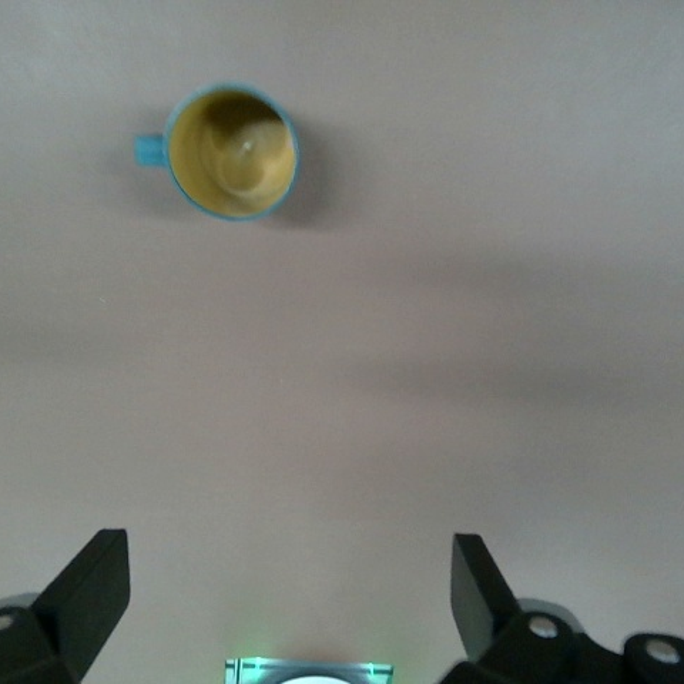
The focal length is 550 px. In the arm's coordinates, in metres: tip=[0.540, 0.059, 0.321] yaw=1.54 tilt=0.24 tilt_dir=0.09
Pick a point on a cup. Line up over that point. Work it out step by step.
Cup: at (228, 146)
Where the gripper would land: (303, 282)
Offset right in the image ~ -0.055 m
Offset up in the image ~ 0.111 m
Image right, in the arm's axes = (cos(yaw), sin(yaw)) = (cos(1.54), sin(1.54)) = (0.031, 1.000)
Image up, in the arm's axes = (-sin(yaw), cos(yaw)) = (-1.000, 0.031)
Move = offset right * image right + offset up * image up = -0.055 * (0.031, 1.000) + 0.111 * (-1.000, 0.031) = (-0.113, -0.052) m
New position = tip + move = (0.540, 0.059) + (-0.113, -0.052) = (0.427, 0.007) m
Length of the move = sqrt((-0.113)**2 + (-0.052)**2) = 0.124 m
Lined up before moving (within 0.02 m)? 0.124 >= 0.02, so no
